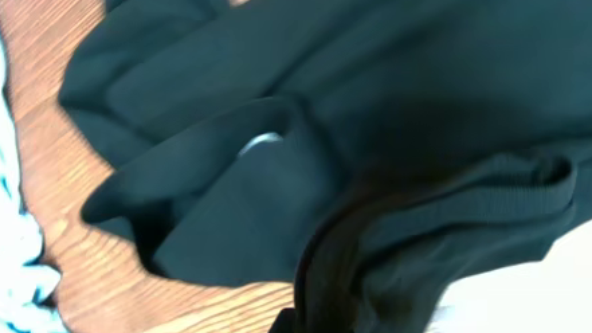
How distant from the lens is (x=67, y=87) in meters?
0.33

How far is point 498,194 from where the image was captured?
22.9cm

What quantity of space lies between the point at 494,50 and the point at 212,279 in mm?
229

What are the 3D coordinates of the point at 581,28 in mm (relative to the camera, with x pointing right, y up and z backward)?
(157, 76, -232)

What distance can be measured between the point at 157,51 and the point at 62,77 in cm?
11.4

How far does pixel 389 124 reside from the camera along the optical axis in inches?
10.81

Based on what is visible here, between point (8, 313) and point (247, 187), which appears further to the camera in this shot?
point (8, 313)

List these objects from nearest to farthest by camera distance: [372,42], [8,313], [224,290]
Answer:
1. [372,42]
2. [224,290]
3. [8,313]

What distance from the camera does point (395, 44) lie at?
0.26m

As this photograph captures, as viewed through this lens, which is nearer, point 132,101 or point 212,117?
point 212,117

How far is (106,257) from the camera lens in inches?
15.09

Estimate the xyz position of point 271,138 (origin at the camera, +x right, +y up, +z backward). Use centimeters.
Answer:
(-1.5, 1.7, -28.0)

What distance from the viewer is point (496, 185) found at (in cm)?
23.1

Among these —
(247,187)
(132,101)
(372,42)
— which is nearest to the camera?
(372,42)

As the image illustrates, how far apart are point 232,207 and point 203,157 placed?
0.04 m

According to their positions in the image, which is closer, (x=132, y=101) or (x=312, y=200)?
(x=312, y=200)

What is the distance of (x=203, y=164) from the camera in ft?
0.94

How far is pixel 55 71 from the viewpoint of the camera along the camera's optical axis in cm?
36.1

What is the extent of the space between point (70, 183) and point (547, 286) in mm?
378

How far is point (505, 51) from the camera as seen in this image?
0.25m

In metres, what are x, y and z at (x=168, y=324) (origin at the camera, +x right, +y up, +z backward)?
(-0.110, -0.136, -0.378)

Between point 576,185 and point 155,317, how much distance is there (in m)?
0.34

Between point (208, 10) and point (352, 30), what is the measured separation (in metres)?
0.10
